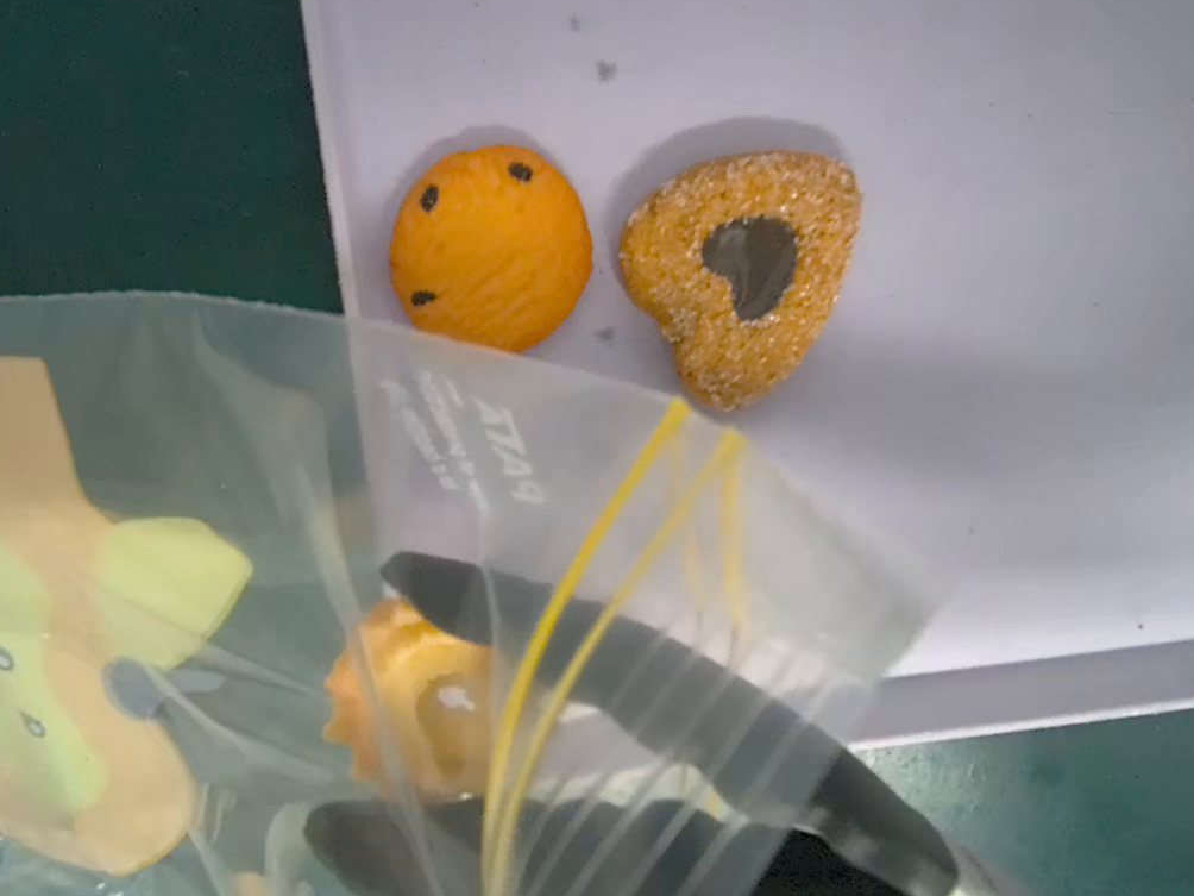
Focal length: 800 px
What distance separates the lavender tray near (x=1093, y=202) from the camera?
18.0 cm
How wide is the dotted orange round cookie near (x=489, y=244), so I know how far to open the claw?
4.3 cm
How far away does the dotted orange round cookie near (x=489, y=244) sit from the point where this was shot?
16.7 cm
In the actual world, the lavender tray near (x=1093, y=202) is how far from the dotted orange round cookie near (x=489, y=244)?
13.7 cm
